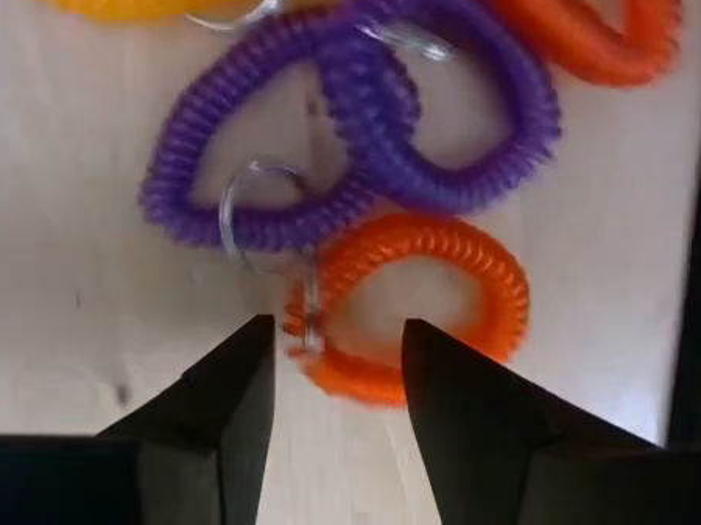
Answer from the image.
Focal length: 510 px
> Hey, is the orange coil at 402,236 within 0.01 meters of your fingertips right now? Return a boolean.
False
